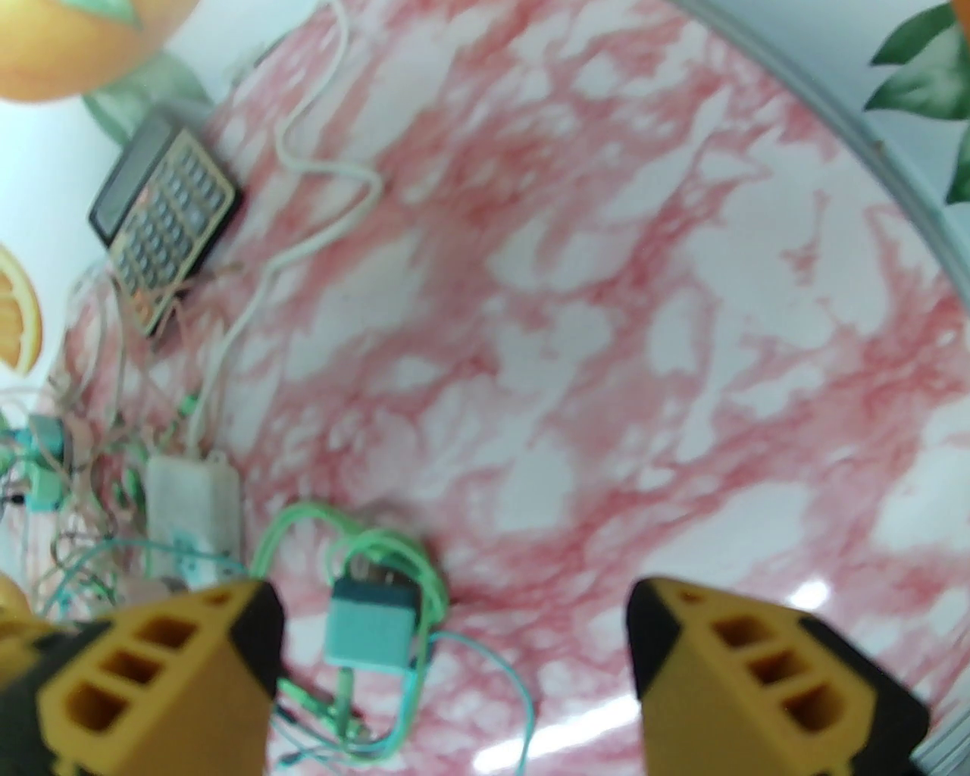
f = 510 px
Question: Swiping the power strip away from the gripper: left or right, from the camera's view?
Answer: left

Question: To retreat from the calculator, should a gripper at the image's centre head right or left in the picture?
Answer: right

Question: If a grasp were aimed at the exact centre of this view, on which side of the gripper would the power strip be, right or left?
Answer: left

Question: Looking through the wrist camera, on which side of the gripper would you find the calculator: left or right?
Answer: left

